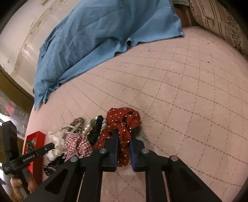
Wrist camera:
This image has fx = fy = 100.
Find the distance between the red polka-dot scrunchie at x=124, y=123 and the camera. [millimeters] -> 120 mm.
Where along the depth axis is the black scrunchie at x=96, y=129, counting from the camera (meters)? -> 0.147 m.
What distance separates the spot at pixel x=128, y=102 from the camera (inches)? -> 6.8 in.
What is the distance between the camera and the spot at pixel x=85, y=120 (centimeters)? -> 19.9 cm.
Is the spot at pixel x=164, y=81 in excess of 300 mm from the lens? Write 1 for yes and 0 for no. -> 0
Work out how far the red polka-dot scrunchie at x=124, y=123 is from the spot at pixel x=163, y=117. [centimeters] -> 5.8 cm.
